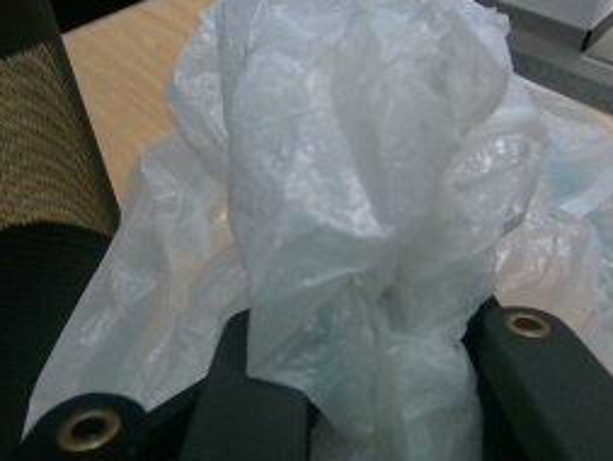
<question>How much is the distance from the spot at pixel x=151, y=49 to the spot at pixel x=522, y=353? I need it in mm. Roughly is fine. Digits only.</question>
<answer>588</answer>
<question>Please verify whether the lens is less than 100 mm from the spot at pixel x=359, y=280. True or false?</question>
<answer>True.</answer>
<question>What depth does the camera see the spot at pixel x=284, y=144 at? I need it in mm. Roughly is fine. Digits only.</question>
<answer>73</answer>
